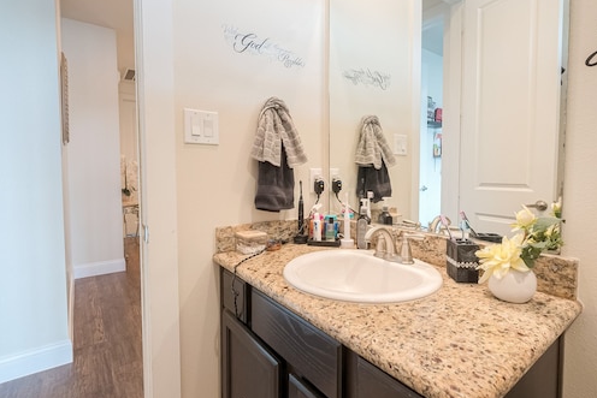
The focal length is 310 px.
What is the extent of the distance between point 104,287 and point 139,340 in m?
1.26

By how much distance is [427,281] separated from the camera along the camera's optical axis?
0.84 metres

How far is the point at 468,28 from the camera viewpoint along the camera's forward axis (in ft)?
3.14

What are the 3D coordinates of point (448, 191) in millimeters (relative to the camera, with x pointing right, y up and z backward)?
(525, 27, -1061)

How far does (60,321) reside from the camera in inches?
78.3

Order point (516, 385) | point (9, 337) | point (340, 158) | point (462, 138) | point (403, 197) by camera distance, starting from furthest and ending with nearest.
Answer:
point (9, 337)
point (340, 158)
point (403, 197)
point (462, 138)
point (516, 385)

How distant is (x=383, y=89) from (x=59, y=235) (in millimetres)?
2024

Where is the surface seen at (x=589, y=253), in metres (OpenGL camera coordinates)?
(0.70, -0.13, -0.71)

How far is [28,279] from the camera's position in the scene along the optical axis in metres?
1.89

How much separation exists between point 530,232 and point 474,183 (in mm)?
290

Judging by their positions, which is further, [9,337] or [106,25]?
[106,25]

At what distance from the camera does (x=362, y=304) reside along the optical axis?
73 cm

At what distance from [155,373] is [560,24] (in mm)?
1639

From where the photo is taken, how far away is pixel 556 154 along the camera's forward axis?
0.77m

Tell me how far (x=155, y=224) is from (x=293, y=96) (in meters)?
0.77

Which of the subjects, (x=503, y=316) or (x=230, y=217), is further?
(x=230, y=217)

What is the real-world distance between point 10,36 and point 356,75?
1.88m

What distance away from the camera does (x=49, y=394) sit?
1733mm

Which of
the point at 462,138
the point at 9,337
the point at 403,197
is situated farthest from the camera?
the point at 9,337

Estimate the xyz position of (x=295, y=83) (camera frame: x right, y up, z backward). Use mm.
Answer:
(-9, 524, -1395)

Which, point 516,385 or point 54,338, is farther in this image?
point 54,338

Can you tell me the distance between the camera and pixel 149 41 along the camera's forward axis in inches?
42.2

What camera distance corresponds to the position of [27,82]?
181cm
